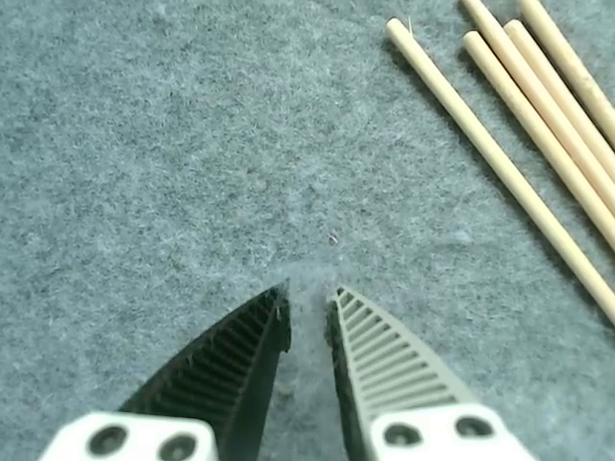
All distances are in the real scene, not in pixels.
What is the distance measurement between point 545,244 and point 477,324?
3.5 cm

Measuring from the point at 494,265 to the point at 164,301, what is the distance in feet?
0.378

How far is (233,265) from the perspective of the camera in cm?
15.4

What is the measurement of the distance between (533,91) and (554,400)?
102 millimetres

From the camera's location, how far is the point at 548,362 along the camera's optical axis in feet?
0.474

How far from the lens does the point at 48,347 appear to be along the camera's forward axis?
0.161 m

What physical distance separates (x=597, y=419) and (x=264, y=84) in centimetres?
16.0

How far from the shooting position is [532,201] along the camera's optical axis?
14.2 cm

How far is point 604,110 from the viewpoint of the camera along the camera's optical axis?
0.141 metres

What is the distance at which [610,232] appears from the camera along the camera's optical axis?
0.463 feet

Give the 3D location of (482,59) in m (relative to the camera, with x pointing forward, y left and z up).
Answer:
(0.145, -0.059, 0.057)

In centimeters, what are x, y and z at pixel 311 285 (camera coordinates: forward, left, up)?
(15.1, -0.2, -1.9)

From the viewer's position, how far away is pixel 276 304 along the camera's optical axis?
12.7cm

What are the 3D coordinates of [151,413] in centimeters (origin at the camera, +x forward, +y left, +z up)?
(8.0, 2.9, -3.3)

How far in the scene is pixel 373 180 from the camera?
0.494 ft

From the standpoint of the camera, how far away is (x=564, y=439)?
0.470 feet

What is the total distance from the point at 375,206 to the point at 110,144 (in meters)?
0.098
